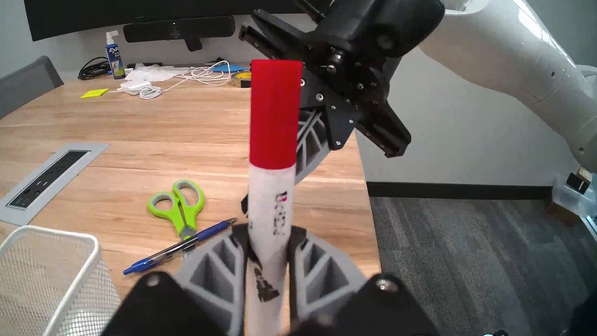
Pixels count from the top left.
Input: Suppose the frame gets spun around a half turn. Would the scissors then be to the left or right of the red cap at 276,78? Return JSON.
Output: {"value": "right"}
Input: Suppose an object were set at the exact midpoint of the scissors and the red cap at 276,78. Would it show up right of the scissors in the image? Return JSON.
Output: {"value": "yes"}
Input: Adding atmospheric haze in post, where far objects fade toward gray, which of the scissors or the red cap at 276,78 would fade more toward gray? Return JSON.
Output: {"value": "the scissors"}
